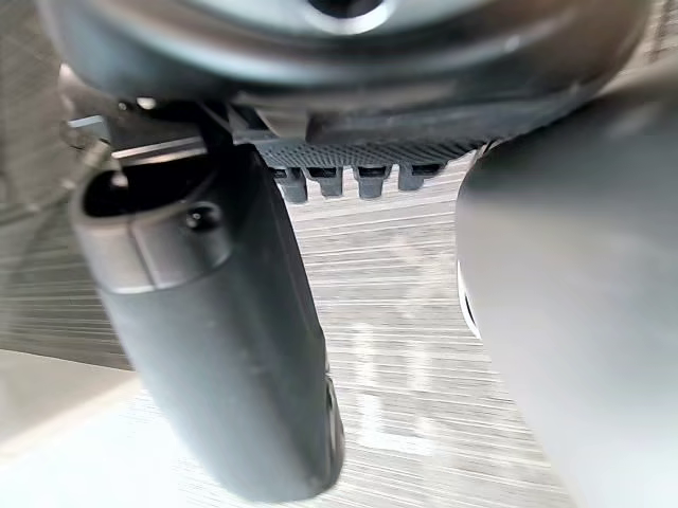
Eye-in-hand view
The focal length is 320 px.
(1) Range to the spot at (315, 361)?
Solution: 8.0 centimeters
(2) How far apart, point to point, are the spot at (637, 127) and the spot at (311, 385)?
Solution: 9.1 centimeters
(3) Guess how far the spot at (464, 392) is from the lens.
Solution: 69.1 centimeters
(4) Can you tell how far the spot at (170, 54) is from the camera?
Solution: 4.4 centimeters
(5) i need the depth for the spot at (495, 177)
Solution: 9.4 centimeters
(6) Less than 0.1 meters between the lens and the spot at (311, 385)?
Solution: yes
